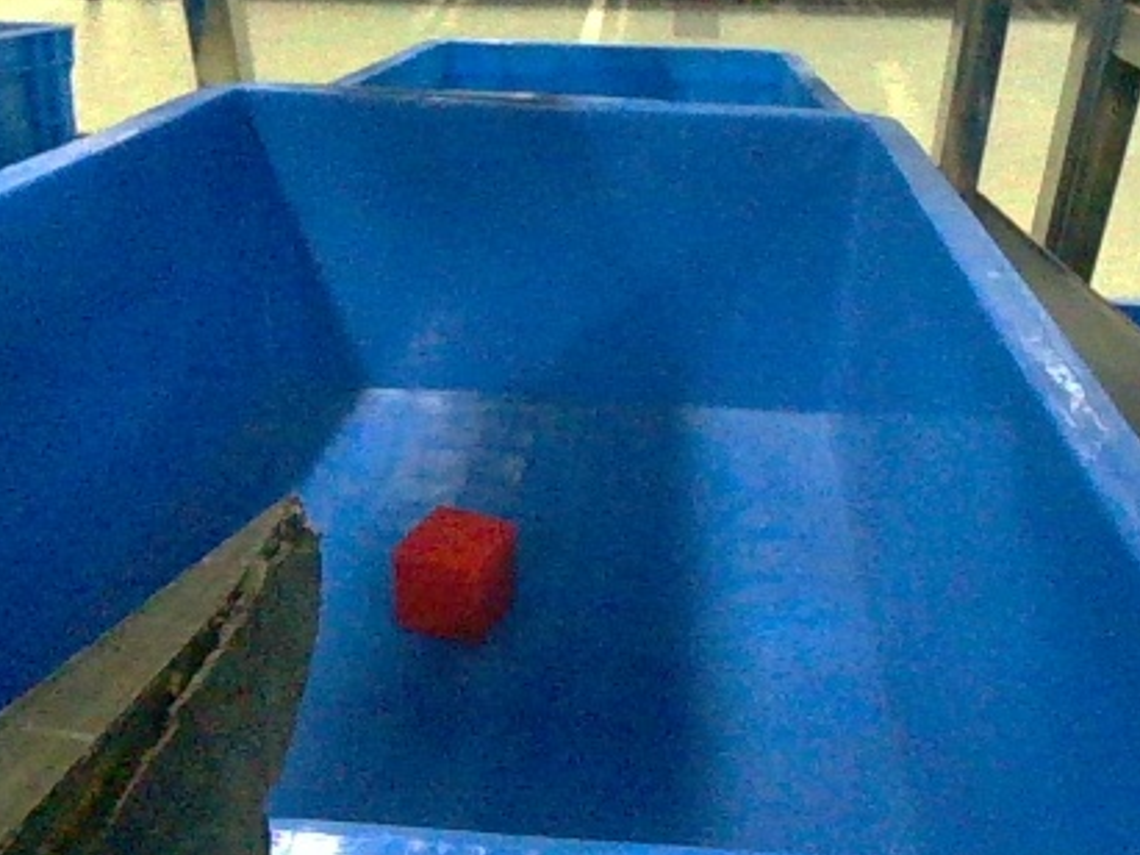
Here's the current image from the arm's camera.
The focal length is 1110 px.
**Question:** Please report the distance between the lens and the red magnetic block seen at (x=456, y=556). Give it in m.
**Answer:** 0.418m

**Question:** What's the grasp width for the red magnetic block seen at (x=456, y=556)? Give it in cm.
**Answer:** 4.5cm

